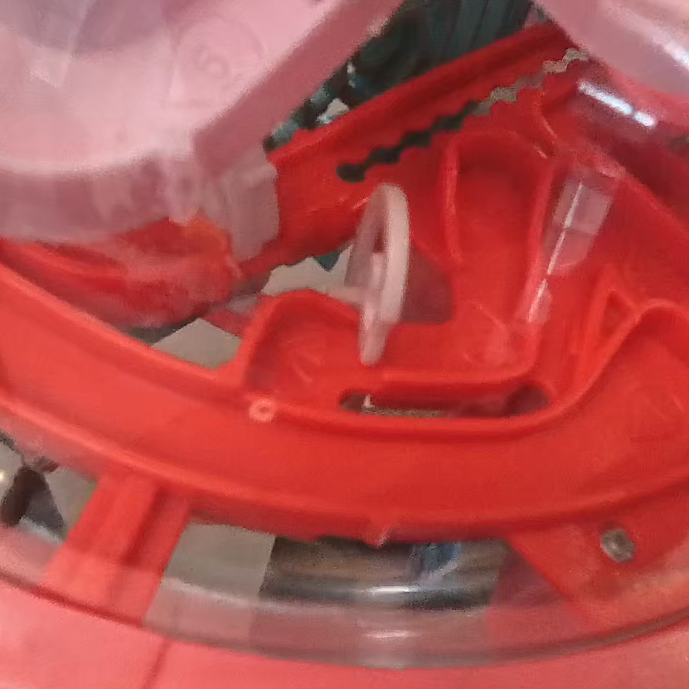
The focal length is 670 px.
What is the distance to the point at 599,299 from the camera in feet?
0.212

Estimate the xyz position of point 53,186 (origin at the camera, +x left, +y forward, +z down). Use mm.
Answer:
(20, 49, -10)

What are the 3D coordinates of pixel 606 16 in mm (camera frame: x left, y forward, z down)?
(-19, 48, -23)

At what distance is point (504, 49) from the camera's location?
7.4 centimetres

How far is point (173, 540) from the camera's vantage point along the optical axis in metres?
0.052

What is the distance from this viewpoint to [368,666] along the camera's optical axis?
49 millimetres

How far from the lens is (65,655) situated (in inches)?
1.87

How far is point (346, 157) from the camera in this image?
6.6 cm

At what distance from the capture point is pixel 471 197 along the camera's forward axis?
66 mm

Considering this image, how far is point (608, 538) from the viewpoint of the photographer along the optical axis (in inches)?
2.22

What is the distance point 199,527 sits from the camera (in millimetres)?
52

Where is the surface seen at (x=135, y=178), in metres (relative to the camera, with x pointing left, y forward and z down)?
(0.014, 0.049, -0.011)
